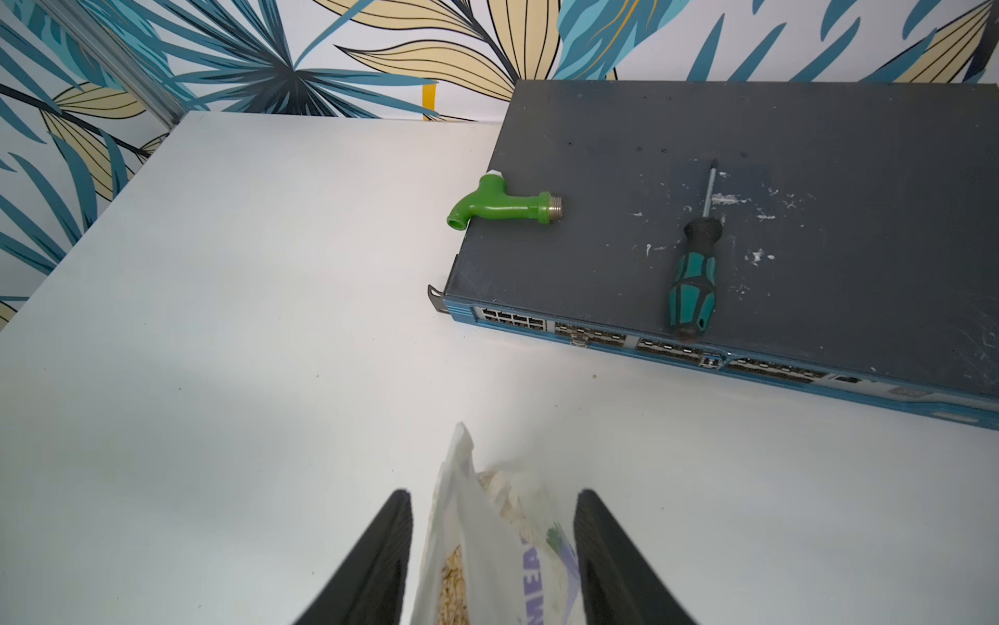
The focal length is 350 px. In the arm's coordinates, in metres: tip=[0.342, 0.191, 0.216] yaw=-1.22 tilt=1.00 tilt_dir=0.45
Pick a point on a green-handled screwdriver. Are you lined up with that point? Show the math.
Green-handled screwdriver: at (695, 271)
Spot straight below the gripper: (531, 521)
Offset right in the image ≈ 0.129 m
Offset up in the image ≈ 0.147 m
Image right, in the arm's axes = (cos(yaw), sin(yaw)) = (cos(-1.22), sin(-1.22)) = (0.344, -0.939)
Image up, in the arm's axes = (-sin(yaw), cos(yaw)) = (0.939, 0.344)
Move = offset right × image right + offset up × image up = 0.129 × (0.344, -0.939) + 0.147 × (0.939, 0.344) = (0.182, -0.071) m
New position = tip + move = (0.342, 0.191) + (0.182, -0.071) = (0.524, 0.120) m
Distance to move = √(0.182² + (-0.071)²) = 0.195 m
Lined up (within 0.02 m)? 0.195 ≥ 0.02, so no
